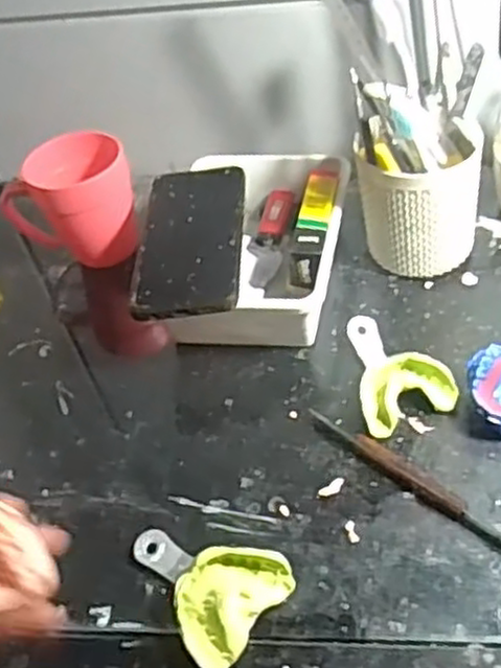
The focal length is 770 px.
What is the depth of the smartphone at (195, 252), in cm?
59.5
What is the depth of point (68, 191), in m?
0.621
